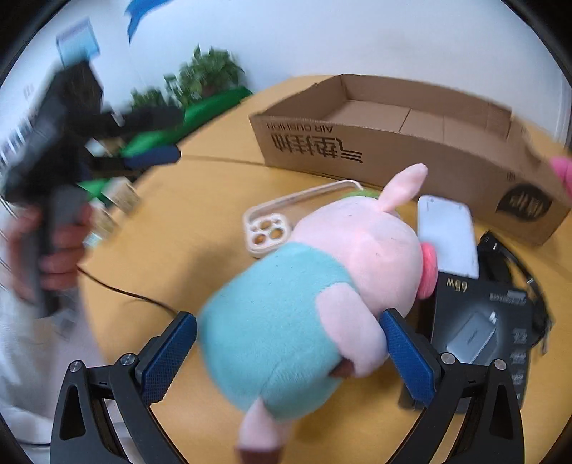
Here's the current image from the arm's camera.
Between the point @ (447,239) and the point @ (312,295), what's closest to the camera?

point @ (312,295)

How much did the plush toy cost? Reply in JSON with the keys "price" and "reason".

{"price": null, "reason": "I can't tell what the plush toy cost from the photo."}

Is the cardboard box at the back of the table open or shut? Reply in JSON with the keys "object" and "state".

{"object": "cardboard box", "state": "open"}

Find the distance between the point at (292,318) and the camera. Measure in meters. Just the number.

0.090

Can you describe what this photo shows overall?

A pink and teal plush toy lies on a light wooden table, with a cardboard box behind it and some black and white items beside it. Black gripper fingers reach in from the bottom edge. On the left, a blurry hand holds a dark device, with a green plant in the background.

Which of the wooden table @ (172,228) and the point at (371,110) is at the front, depth-wise?

wooden table @ (172,228)

